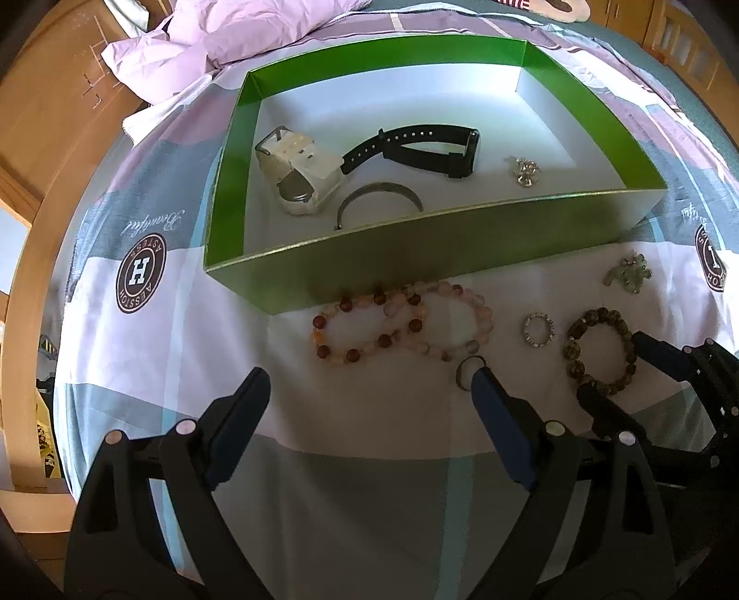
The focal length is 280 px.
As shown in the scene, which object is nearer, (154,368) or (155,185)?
(154,368)

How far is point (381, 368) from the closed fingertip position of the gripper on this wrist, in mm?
24

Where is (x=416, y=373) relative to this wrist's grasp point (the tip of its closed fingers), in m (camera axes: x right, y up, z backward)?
(0.026, -0.009, -0.020)

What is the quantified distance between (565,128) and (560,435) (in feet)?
0.836

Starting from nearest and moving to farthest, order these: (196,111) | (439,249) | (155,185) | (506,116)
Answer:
(439,249)
(506,116)
(155,185)
(196,111)

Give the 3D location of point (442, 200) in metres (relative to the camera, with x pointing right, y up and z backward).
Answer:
(0.050, 0.065, -0.184)

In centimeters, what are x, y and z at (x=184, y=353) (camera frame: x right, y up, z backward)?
(-13.2, -4.3, -17.0)

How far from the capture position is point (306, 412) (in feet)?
0.487

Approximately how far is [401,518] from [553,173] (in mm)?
269

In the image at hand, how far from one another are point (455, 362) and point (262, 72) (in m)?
0.271

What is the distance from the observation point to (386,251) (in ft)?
0.396

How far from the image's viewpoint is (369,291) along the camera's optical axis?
0.534 feet

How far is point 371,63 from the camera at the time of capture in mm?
191

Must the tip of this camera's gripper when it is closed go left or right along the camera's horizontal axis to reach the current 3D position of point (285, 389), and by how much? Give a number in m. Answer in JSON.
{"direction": "left", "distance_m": 0.049}

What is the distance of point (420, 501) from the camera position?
4.90 inches

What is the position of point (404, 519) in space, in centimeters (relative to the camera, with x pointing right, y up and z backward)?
(2.0, -12.6, -12.1)

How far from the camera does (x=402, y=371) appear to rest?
0.496ft

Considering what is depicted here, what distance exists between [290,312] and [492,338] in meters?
0.121

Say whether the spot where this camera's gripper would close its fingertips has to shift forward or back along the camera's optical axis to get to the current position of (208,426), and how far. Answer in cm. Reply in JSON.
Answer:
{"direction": "back", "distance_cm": 6.0}

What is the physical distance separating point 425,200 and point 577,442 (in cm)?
16.8

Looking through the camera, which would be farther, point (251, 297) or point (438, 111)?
point (438, 111)

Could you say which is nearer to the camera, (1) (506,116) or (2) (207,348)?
(2) (207,348)

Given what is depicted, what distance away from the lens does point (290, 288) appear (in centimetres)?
13.9

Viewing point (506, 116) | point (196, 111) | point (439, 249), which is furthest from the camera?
point (196, 111)

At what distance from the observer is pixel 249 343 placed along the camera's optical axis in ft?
0.542

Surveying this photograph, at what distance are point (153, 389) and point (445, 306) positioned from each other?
220 mm

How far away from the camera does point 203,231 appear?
203 mm
